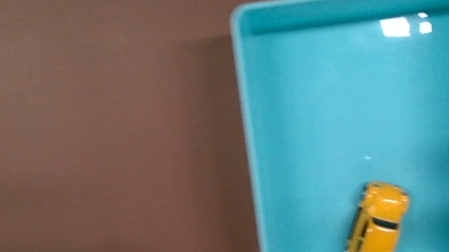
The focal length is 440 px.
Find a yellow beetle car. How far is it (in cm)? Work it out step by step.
Pixel: (385, 203)
Opposite edges: (354, 223), (398, 238)
Apparent span = √((398 − 354)² + (238 − 223)²) = 46 px
Physical span ≈ 4.8 cm
Distance from the camera = focal length × physical span ÷ apparent span = 440 × 4.8 ÷ 46 = 45.9 cm
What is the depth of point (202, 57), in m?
0.47
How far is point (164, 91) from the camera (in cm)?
47.4
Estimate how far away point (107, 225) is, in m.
0.50
